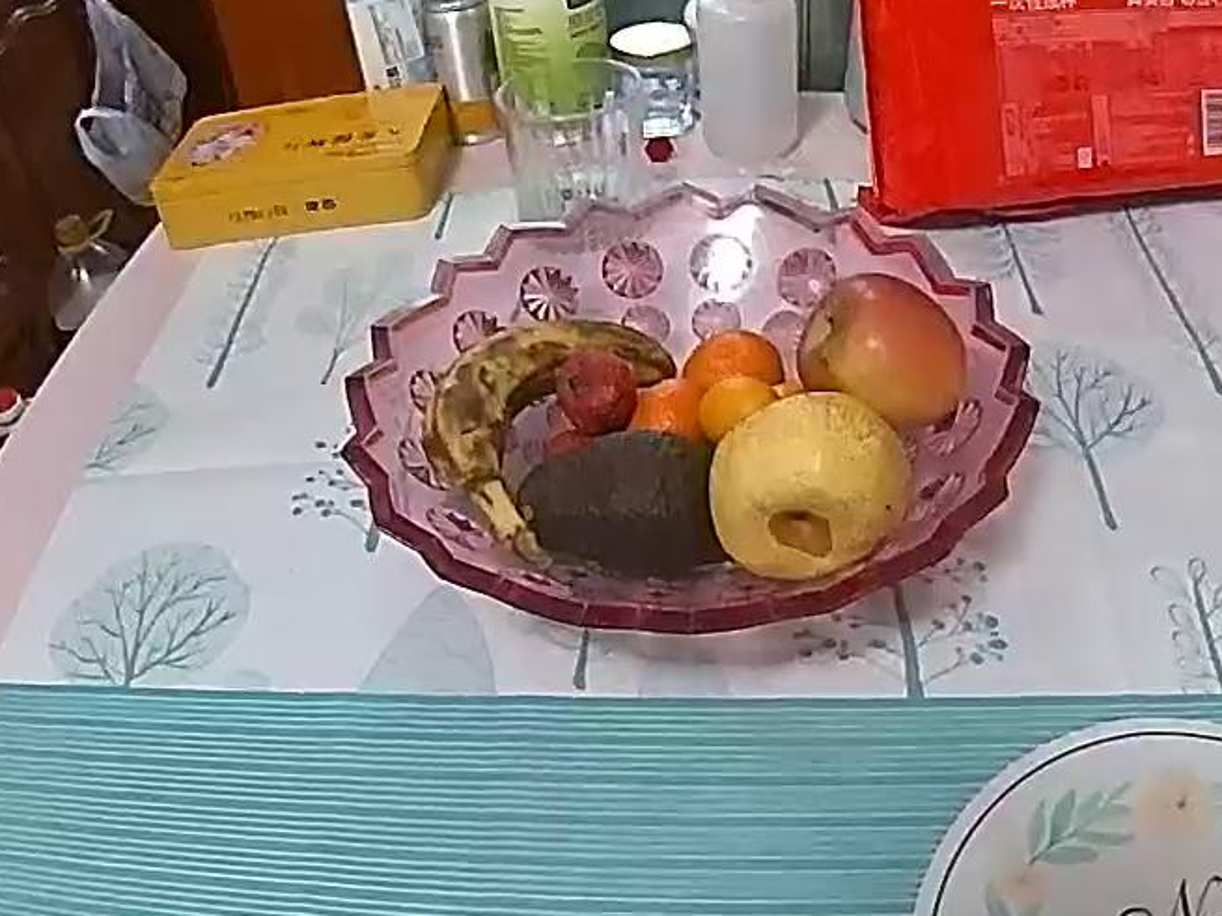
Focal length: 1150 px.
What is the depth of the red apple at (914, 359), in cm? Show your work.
Physical size ~ 7.2 cm
Endpoints: (811, 311), (971, 386)
Size in the image = sqrt((971 - 811)**2 + (386 - 311)**2) = 177 px
Depth = focal length * physical size / size in the image = 1150 * 7.2 / 177 = 46.8 cm
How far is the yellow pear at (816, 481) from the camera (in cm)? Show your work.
Physical size ~ 7.2 cm
Endpoints: (714, 532), (899, 440)
Size in the image = sqrt((899 - 714)**2 + (532 - 440)**2) = 207 px
Depth = focal length * physical size / size in the image = 1150 * 7.2 / 207 = 40.0 cm
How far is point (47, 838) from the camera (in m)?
0.404
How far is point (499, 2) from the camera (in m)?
0.626
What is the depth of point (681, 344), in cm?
54.4
